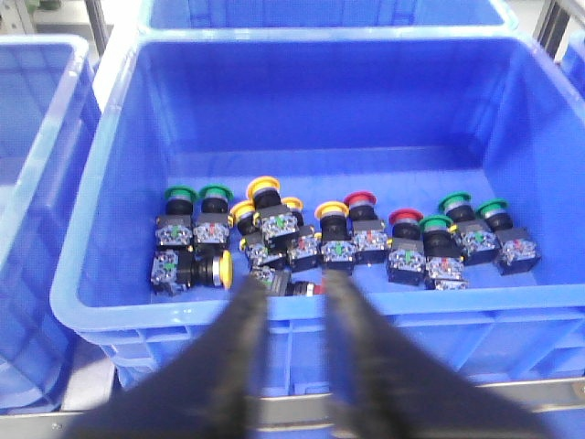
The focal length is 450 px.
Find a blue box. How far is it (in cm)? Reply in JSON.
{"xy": [159, 14], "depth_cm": 54.1}
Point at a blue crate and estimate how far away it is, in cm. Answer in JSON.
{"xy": [49, 113], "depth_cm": 38.1}
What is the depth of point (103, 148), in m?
0.353
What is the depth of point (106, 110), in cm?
38.2
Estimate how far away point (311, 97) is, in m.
0.524
